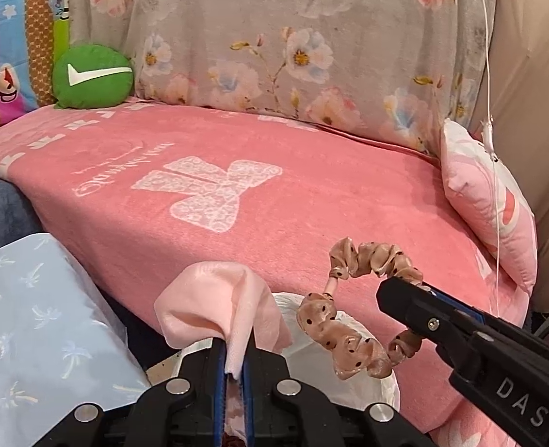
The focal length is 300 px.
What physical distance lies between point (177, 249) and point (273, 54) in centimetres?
72.5

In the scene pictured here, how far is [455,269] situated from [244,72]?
838 millimetres

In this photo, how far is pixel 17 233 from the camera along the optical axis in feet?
1.87

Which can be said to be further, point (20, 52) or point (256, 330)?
point (20, 52)

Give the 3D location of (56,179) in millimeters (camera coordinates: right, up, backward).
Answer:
(-443, 104, -492)

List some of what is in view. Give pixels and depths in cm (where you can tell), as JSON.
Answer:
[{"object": "pink blanket", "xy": [230, 188], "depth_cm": 53.9}, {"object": "white bag-lined basket", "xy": [384, 387], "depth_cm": 28.0}, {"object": "pink pillow", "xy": [486, 207], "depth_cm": 50.4}, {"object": "green check-mark pillow", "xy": [91, 76], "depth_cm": 91.2}, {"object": "pale pink cloth", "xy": [215, 307], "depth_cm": 10.6}, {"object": "scrunchie", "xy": [355, 334]}]

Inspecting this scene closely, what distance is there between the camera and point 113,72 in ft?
3.17

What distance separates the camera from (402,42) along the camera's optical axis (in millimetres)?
688

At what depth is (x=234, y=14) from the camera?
781 mm

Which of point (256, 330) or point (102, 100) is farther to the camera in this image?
point (102, 100)

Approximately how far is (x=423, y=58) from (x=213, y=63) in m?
0.68

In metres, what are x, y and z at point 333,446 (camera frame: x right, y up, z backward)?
(0.015, -0.049, -0.052)

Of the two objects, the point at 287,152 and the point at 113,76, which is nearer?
the point at 287,152

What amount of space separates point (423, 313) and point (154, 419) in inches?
4.28

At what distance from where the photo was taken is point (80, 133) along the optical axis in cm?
69.8

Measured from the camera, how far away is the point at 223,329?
100 mm

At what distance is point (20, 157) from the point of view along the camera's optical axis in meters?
0.56

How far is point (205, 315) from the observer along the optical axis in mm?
104
